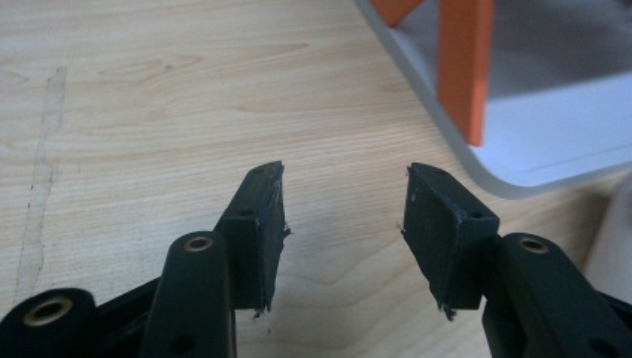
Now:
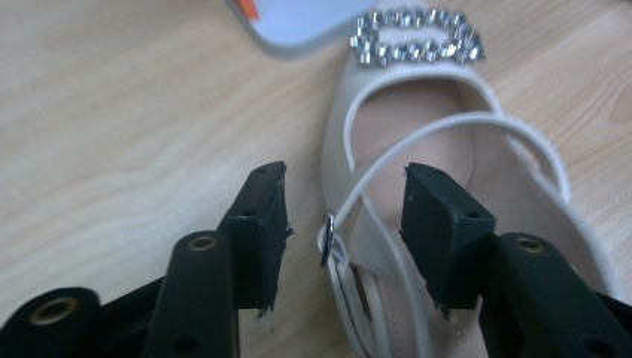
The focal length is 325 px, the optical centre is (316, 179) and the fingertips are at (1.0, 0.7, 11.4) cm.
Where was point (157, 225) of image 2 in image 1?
out of view
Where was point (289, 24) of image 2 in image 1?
[519, 158]
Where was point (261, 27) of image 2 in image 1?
[481, 152]
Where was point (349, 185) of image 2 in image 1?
out of view
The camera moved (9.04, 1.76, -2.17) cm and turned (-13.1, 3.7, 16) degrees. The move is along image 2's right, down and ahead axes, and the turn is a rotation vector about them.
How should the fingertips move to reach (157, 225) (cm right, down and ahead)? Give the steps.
Same point in image 1: out of view, so can't triangulate
Estimated depth ≈ 15.9 cm
Right of the camera = (x − centre x) × depth / focal length = (157 − 316) × 15.9 / 325 = -7.8 cm
Down from the camera = (y − centre y) × depth / focal length = (225 − 179) × 15.9 / 325 = 2.3 cm
From the fingertips = (right, down, depth) − fingertips = (-7.8, 2.3, 15.9) − (1.0, 0.7, 11.4) = (-8.8, 1.6, 4.5) cm
Between the fingers? no
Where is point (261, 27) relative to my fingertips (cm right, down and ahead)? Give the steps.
Same point in image 1: (481, 152)
Lens distortion: small
With the camera's turn undone = (481, 152) rotated by (13.1, -3.7, -16) degrees = (440, 33)
Parallax in x = 440 − 261 = 179 px
Pixels from centre = 440 − 316 = 124 px
Depth = (focal length × move right − pixels from centre × move ahead) / parallax = (325 × 9.04 − 124 × (-2.17)) / 179 = (2938 − (-269.08)) / 179 = 3207.08 / 179 = 17.9 cm
Right of the camera = (x − centre x) × depth / focal length = (261 − 316) × 17.9 / 325 = -3.0 cm
Down from the camera = (y − centre y) × depth / focal length = (27 − 179) × 17.9 / 325 = -8.4 cm
From the fingertips = (right, down, depth) − fingertips = (-3.0, -8.4, 17.9) − (1.0, 0.7, 11.4) = (-4.0, -9.1, 6.5) cm
Between the fingers? no
